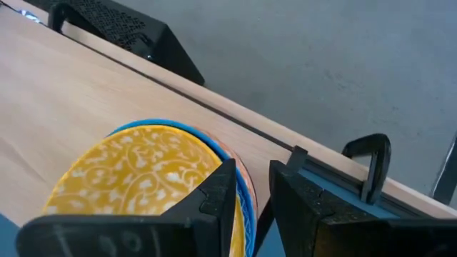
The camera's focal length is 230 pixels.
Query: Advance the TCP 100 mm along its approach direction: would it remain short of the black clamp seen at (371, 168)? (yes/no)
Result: Yes
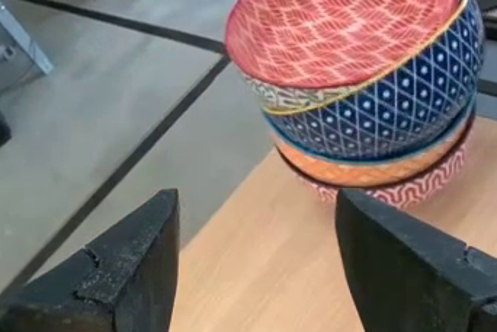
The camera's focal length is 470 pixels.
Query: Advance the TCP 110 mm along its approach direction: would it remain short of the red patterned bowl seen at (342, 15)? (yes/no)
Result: Yes
